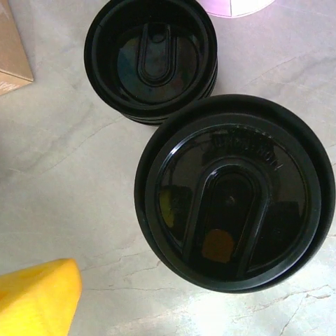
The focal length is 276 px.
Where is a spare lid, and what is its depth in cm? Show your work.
Pixel: (151, 56)
Edge pixels: (84, 62), (216, 62)
Apparent size = 216 - 84 = 132 px
True size: about 8.9 cm
Depth = focal length * true size / apparent size = 276 * 8.9 / 132 = 18.6 cm
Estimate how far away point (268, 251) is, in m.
0.111
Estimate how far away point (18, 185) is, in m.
0.253
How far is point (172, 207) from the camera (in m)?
0.122
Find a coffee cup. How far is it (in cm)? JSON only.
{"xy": [232, 193], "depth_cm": 11.4}
